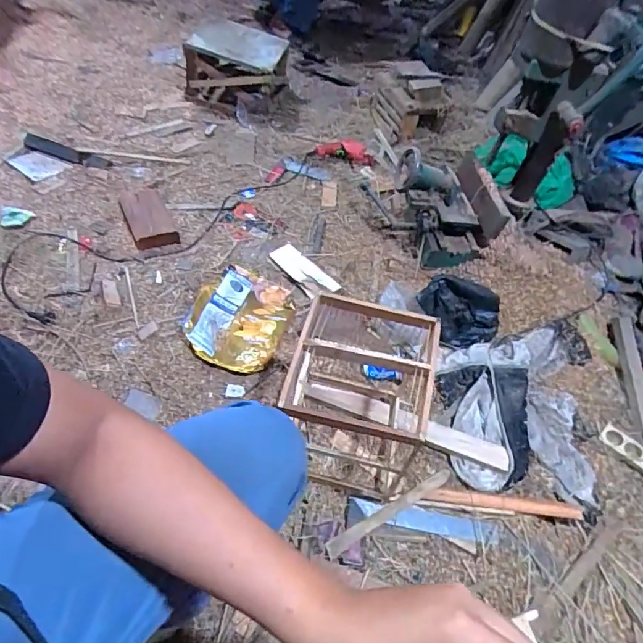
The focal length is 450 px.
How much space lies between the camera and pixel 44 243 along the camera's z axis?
1117 mm

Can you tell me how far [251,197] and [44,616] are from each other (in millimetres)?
1189

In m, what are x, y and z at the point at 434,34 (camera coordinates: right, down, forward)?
(0.621, -1.575, 2.440)

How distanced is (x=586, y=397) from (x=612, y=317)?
0.30m

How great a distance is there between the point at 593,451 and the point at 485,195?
26.53 inches

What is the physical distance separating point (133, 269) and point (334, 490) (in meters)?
0.73

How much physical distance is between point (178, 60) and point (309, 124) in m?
0.50

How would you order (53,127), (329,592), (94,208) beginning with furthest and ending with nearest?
(53,127), (94,208), (329,592)

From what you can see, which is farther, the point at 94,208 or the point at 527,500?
the point at 94,208

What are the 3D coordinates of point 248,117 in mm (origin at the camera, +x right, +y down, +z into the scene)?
(-267, -744, 1623)

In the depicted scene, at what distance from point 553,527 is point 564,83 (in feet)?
3.10

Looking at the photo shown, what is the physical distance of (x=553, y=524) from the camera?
0.91 meters

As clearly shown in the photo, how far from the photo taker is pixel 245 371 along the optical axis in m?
1.01

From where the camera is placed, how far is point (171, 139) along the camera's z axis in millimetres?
1504

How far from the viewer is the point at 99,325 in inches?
40.15

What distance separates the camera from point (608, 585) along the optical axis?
871 mm

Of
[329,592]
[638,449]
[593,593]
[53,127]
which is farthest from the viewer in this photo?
[53,127]

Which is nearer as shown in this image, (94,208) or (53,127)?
(94,208)

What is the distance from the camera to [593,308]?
126.3 cm

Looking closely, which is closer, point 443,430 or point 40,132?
point 443,430

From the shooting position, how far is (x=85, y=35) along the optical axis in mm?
1745

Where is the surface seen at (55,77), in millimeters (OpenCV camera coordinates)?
(-886, -812, 1481)

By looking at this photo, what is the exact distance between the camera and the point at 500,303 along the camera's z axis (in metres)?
1.17
